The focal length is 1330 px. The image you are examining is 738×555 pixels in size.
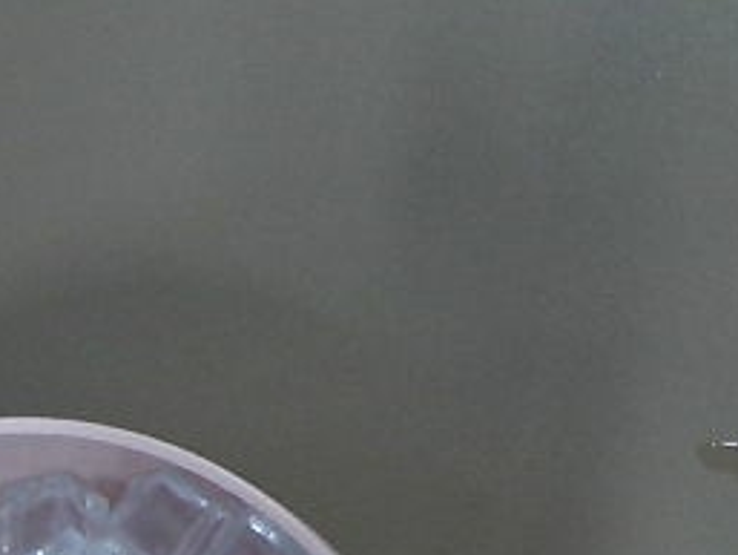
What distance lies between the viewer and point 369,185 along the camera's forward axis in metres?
0.406

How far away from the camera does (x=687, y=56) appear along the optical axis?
39.1 cm

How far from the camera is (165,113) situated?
421 millimetres

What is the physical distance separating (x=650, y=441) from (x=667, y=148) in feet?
0.287

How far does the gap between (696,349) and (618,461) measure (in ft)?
0.132

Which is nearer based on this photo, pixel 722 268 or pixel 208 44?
pixel 722 268

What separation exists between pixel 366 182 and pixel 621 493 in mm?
121

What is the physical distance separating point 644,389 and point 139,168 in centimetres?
16.9

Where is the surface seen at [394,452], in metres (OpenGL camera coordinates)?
(0.008, -0.052, -0.397)

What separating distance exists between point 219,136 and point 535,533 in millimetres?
154

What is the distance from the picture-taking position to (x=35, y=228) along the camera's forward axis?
0.426 metres

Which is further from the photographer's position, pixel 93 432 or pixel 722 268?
pixel 722 268

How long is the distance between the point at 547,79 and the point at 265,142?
3.47 inches

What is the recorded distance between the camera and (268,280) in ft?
1.344

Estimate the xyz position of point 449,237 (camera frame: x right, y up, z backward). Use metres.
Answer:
(0.024, 0.012, -0.400)

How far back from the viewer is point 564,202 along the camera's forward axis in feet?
1.293

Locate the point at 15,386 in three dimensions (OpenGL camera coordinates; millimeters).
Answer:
(-106, -33, -422)

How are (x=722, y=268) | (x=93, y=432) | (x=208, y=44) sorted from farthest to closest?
(x=208, y=44), (x=722, y=268), (x=93, y=432)

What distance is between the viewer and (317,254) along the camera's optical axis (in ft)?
1.337

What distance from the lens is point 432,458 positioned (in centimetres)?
39.4

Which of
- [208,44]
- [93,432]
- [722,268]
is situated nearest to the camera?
[93,432]

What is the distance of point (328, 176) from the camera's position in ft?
1.343
